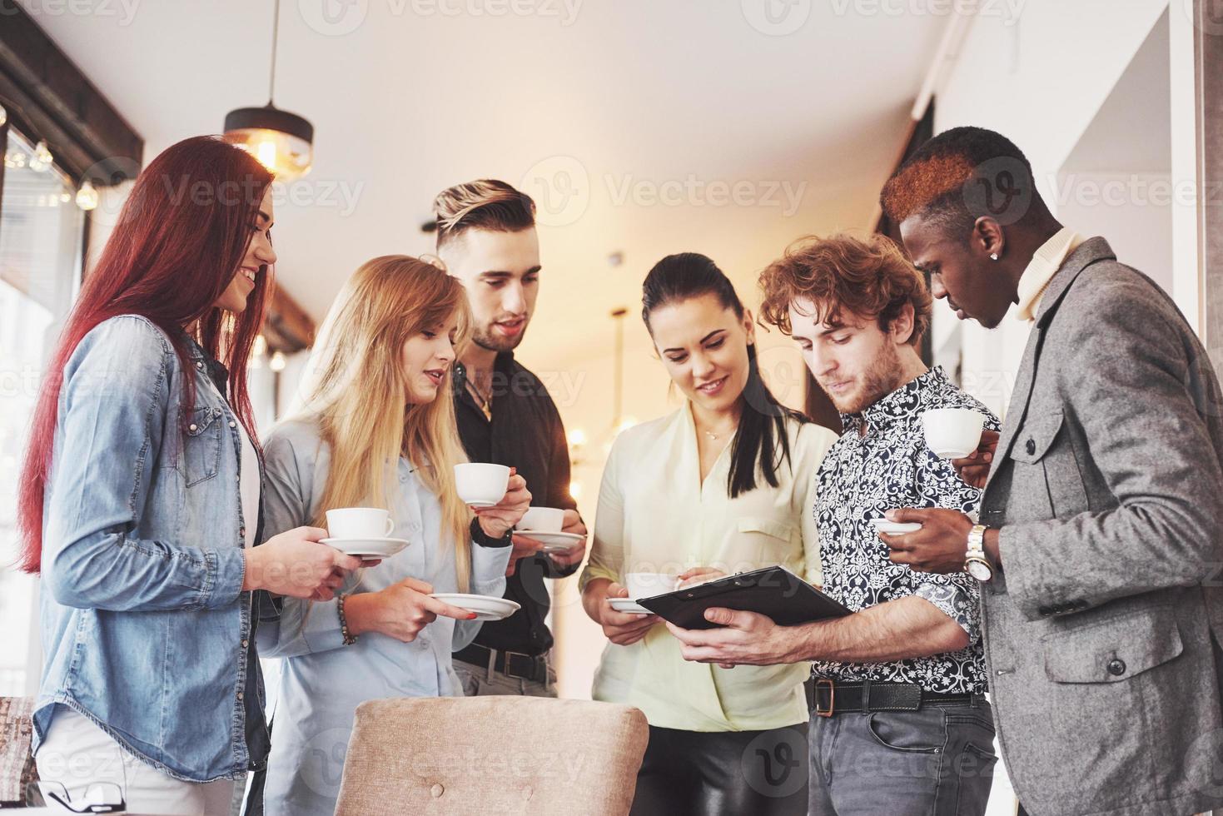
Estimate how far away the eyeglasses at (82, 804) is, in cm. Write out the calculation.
Endpoints: (39, 795), (124, 796)
Physical size ≈ 11.0 cm
Apparent size = √((124 − 39)² + (796 − 795)²) = 85 px
Focal length ≈ 1130 px
Distance = focal length × physical size ÷ apparent size = 1130 × 11.0 ÷ 85 = 146.2 cm
